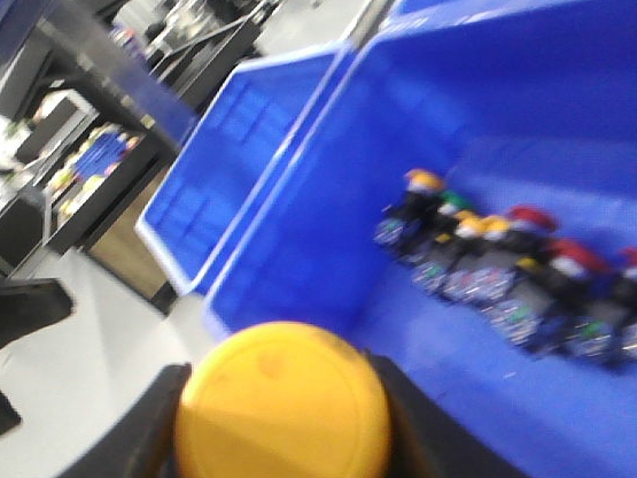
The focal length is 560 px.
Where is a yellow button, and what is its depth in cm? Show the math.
Location: (284, 432)
Edge pixels: (176, 429), (390, 429)
Size in pixels = 390 - 176 = 214 px
True size: about 3.5 cm
Depth = focal length * true size / size in pixels = 560 * 3.5 / 214 = 9.2 cm
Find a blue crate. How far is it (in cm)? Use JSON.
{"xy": [271, 100], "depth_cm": 98.3}
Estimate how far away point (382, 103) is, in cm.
56.6
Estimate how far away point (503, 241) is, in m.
0.432
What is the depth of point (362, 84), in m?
0.554
